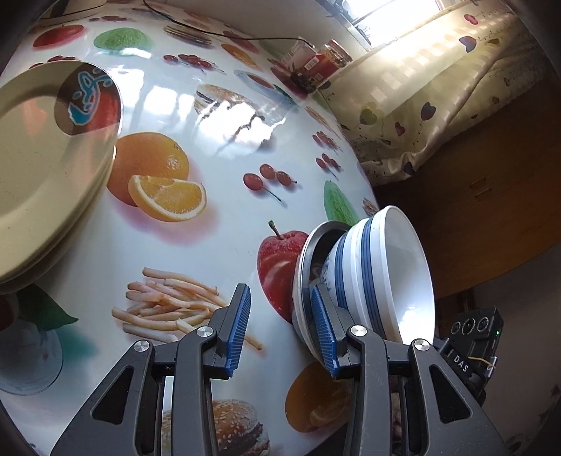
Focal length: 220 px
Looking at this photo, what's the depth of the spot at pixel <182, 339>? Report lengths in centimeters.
Around 7.2 cm.

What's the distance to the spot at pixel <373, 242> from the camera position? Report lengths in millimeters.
I'd estimate 102 mm.

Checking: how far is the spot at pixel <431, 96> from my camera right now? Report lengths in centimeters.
42.5 cm from the camera.

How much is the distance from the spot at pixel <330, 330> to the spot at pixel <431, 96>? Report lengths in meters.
I'd say 0.723 m.

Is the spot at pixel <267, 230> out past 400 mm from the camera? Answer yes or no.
No

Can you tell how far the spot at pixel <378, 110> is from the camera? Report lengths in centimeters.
I'd estimate 47.3 cm.

